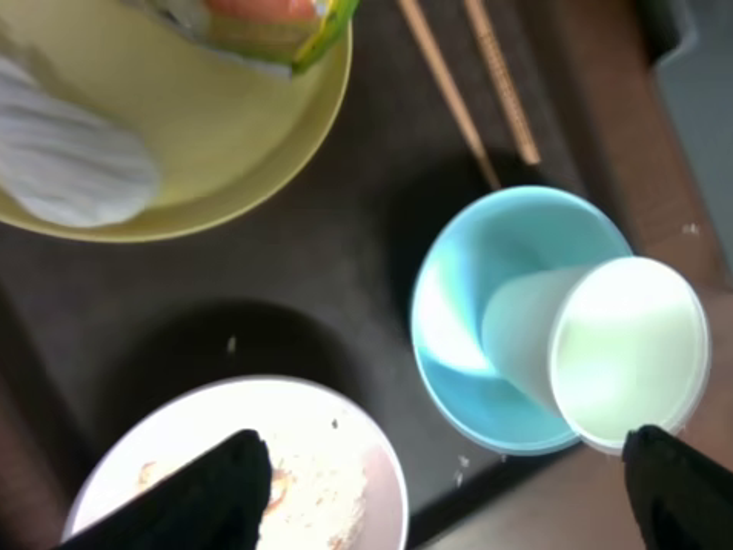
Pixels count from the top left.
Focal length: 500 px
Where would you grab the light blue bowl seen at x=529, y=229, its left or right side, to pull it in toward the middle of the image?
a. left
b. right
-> a. left
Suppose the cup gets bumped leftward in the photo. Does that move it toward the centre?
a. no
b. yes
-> b. yes
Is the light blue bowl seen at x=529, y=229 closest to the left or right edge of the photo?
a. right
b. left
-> a. right
